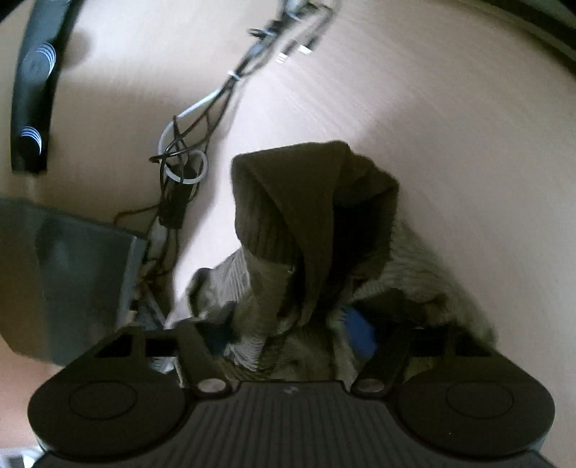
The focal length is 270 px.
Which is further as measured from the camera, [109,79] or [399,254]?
[109,79]

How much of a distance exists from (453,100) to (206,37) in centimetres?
36.0

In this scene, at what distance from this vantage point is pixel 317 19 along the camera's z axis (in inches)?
8.74

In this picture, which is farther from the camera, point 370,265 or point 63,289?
point 63,289

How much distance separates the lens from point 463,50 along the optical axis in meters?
0.104

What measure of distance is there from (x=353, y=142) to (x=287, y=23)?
0.251m

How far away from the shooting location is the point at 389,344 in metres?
0.077

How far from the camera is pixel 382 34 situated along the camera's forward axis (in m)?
0.153

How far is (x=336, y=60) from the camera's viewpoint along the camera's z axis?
19.3 centimetres

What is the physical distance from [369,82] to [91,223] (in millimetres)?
327

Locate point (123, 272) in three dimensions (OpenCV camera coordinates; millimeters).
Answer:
(-248, 37, 341)

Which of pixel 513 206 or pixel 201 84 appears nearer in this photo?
pixel 513 206

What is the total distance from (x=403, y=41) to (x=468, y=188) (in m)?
0.123

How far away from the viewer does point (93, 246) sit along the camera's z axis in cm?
28.7

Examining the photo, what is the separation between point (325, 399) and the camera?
0.172 ft

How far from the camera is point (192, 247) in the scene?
0.395 metres

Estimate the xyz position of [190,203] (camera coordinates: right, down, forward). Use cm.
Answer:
(-17.3, -7.4, 43.2)

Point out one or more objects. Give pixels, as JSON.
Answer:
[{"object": "cables", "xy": [187, 158]}]
